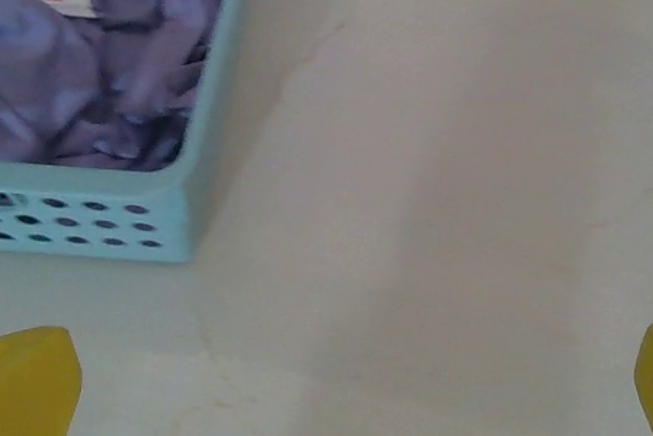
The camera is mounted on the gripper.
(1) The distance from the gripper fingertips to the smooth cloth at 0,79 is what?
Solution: Approximately 20.5 centimeters.
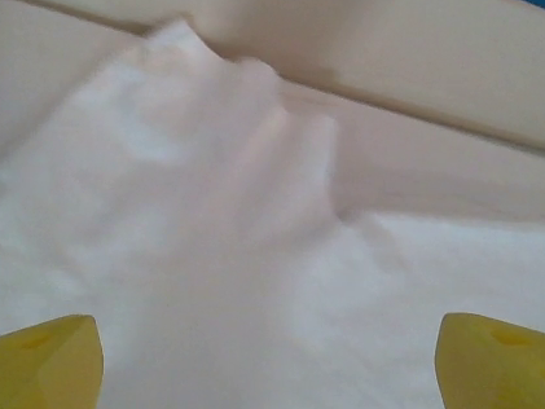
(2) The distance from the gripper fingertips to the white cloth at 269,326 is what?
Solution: Approximately 21.6 centimeters.
